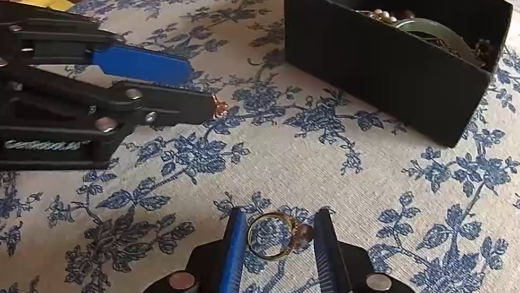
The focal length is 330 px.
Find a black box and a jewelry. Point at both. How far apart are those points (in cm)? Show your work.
Black box: pixel (406, 76), depth ≈ 16.3 cm
Jewelry: pixel (300, 232), depth ≈ 14.4 cm
Offset in the image plane ≈ 9.5 cm
Depth offset = 16.3 - 14.4 = 1.9 cm
Distance = sqrt(offset in the image plane^2 + depth offset^2) = sqrt(9.5^2 + 1.9^2) = 9.7 cm
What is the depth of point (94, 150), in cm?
10.1
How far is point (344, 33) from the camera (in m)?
0.173
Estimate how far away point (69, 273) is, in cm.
12.5
